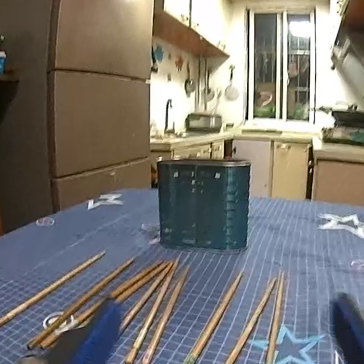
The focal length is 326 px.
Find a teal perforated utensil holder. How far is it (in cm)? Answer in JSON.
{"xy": [203, 204], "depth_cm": 49.5}
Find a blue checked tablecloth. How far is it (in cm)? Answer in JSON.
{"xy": [357, 261], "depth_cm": 46.7}
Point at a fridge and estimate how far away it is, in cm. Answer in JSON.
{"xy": [89, 72], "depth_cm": 97.7}
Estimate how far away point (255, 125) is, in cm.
355.0
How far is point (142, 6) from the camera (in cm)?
116.6
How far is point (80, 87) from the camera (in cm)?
95.8
